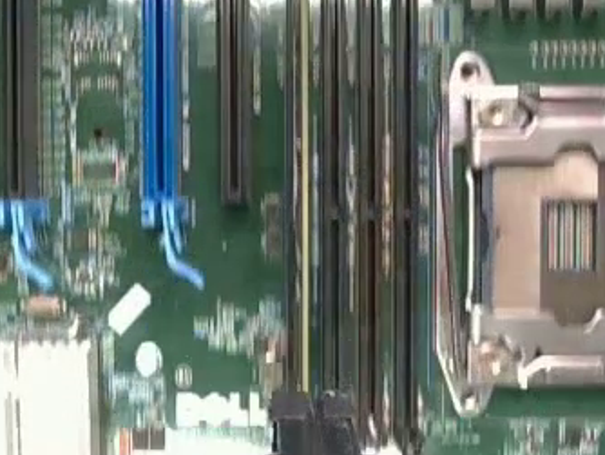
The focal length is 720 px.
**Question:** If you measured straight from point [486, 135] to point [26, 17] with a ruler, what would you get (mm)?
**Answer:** 135 mm

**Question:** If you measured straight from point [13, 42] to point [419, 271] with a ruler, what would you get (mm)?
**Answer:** 132 mm

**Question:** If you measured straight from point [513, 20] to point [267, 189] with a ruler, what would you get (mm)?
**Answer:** 85 mm

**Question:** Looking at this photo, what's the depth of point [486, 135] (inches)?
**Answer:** 8.0 in

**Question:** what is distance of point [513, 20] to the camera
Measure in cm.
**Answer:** 20.5 cm

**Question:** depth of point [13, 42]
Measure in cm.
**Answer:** 19.6 cm

